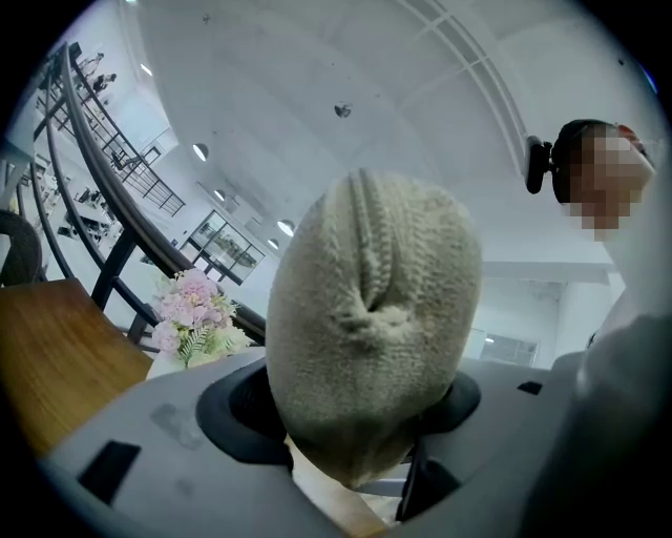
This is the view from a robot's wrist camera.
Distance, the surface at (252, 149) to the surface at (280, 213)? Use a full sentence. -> Between the surface at (252, 149) and the surface at (280, 213), the distance is 2.22 metres.
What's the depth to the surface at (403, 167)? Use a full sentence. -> The scene depth at the surface at (403, 167) is 2.05 metres.
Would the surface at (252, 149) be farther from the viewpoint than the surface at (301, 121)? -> Yep.
